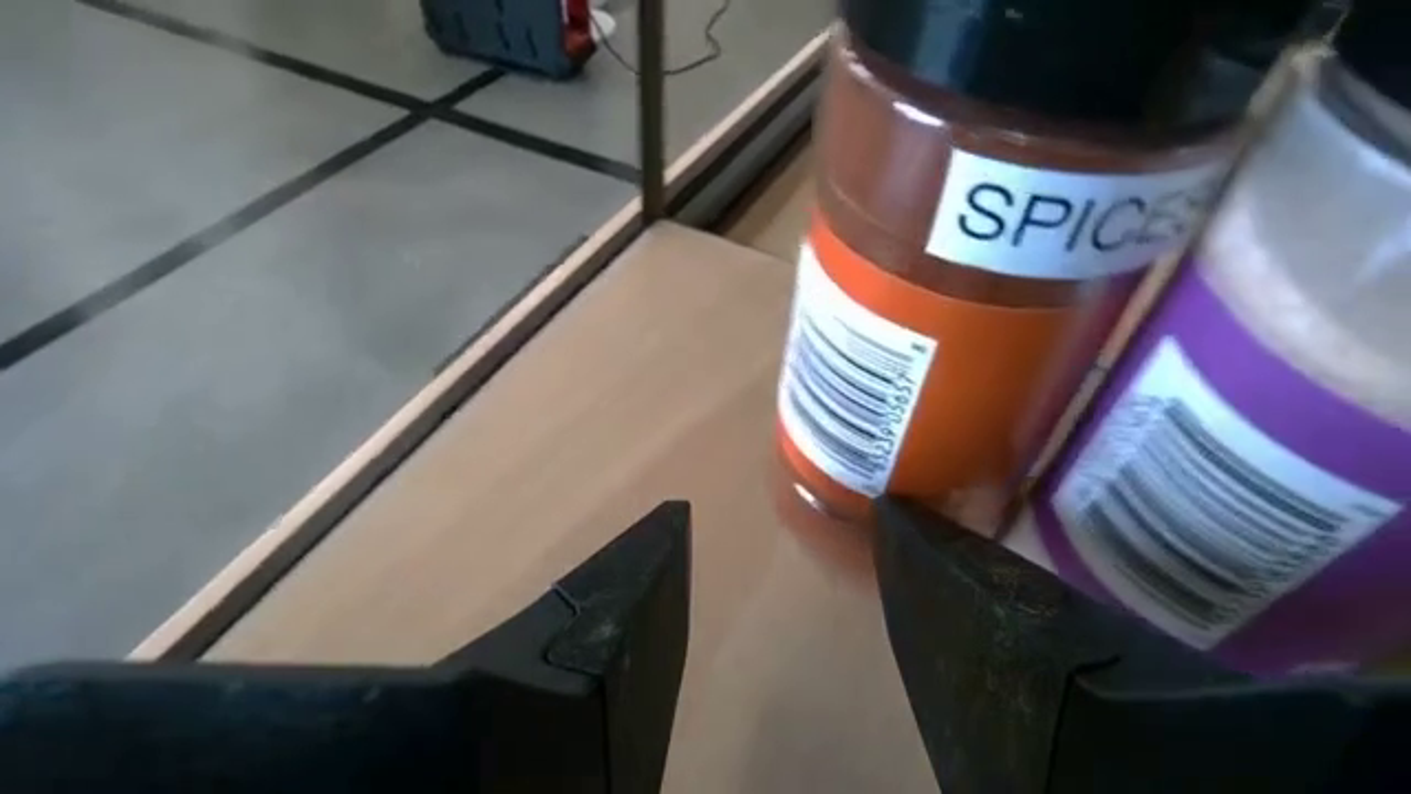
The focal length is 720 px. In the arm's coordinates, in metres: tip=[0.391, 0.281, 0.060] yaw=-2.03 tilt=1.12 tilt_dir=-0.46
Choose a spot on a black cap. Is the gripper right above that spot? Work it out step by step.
Black cap: pixel (1129, 62)
Going straight down, the gripper lands at: (767, 590)
Offset right in the picture ≈ 0.026 m
Offset up in the picture ≈ 0.002 m
Picture right, in the arm's axes = (cos(yaw), sin(yaw)) = (cos(-2.03), sin(-2.03)) = (-0.443, -0.896)
Picture up, in the arm's axes = (-sin(yaw), cos(yaw)) = (0.896, -0.443)
Move = offset right × picture right + offset up × picture up = 0.026 × (-0.443, -0.896) + 0.002 × (0.896, -0.443) = (-0.010, -0.024) m
New position = tip + move = (0.391, 0.281) + (-0.010, -0.024) = (0.381, 0.257) m
Distance to move = √((-0.010)² + (-0.024)²) = 0.026 m
Lined up (within 0.02 m)? 0.026 ≥ 0.02, so no
